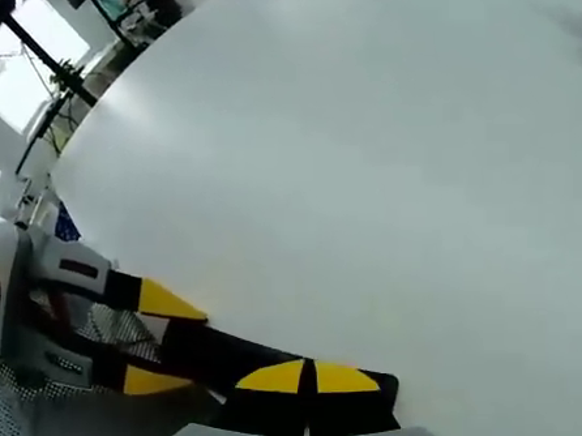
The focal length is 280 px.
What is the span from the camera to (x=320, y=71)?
0.24 m

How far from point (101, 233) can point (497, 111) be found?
410 millimetres

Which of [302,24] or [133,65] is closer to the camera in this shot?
[302,24]

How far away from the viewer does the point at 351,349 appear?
0.13m

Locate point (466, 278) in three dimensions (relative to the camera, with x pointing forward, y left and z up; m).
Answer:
(0.122, -0.092, -0.031)

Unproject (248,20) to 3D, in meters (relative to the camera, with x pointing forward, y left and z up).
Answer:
(0.403, 0.082, 0.361)

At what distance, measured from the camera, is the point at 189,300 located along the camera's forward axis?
7.07 inches

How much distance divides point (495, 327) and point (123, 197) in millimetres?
356

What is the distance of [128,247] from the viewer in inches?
9.25

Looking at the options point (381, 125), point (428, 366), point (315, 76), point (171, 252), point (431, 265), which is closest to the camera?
point (428, 366)

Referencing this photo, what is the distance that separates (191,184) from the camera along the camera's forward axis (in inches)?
9.21

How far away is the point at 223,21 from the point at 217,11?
15.8cm

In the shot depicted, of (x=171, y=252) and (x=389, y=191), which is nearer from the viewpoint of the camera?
(x=389, y=191)

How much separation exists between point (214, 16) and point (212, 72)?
14.02 inches

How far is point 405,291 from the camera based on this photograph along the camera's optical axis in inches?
5.21

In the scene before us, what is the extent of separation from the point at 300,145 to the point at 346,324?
0.13 m

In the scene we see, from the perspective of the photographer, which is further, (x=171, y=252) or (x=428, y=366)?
(x=171, y=252)

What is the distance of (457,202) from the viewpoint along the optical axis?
5.55 inches

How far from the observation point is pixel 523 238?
4.54 inches

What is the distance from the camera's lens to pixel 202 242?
19.8 cm

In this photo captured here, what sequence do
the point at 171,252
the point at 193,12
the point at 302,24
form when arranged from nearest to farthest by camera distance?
the point at 171,252 → the point at 302,24 → the point at 193,12

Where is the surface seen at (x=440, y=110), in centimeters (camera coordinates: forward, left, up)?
(17.3, -11.0, 8.2)

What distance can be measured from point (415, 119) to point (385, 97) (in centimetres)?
3.5
